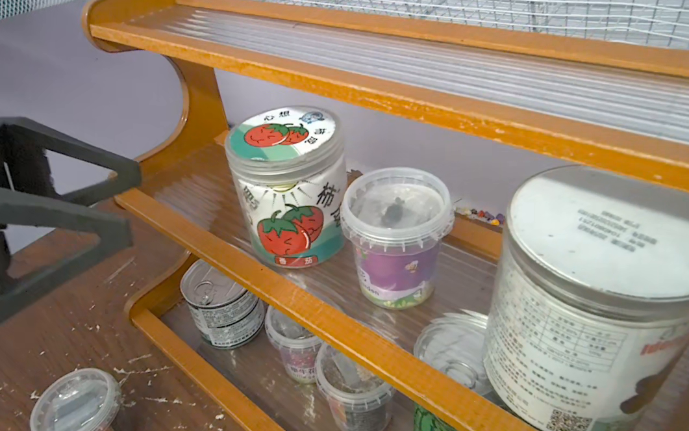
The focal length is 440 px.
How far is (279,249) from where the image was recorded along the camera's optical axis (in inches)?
12.38

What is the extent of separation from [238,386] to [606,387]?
337 mm

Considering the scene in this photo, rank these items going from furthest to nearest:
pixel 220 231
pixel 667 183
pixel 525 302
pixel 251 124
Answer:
pixel 220 231
pixel 251 124
pixel 525 302
pixel 667 183

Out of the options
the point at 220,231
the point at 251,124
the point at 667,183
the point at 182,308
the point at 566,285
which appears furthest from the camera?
the point at 182,308

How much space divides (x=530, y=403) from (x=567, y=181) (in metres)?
0.102

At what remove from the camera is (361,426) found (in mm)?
345

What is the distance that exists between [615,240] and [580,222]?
0.048 feet

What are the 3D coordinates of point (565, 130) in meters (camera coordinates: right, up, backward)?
(0.083, 0.029, -0.170)

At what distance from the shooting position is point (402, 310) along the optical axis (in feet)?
0.949

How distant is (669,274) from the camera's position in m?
0.166

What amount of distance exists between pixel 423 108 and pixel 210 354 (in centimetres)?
36.7

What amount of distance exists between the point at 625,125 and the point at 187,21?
322 mm

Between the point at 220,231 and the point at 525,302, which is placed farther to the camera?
the point at 220,231

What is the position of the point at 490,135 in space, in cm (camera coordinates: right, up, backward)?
(5.9, 3.0, -18.3)

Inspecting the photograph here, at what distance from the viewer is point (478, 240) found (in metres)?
0.335

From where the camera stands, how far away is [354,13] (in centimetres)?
32.2

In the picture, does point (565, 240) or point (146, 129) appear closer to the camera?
point (565, 240)

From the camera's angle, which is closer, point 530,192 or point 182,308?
point 530,192

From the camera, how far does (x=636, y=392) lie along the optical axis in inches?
7.54

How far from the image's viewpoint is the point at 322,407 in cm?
40.3

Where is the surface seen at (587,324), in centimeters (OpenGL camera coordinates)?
(9.6, -4.0, -17.4)

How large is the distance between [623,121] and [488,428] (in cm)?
14.6

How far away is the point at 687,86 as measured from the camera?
0.198m
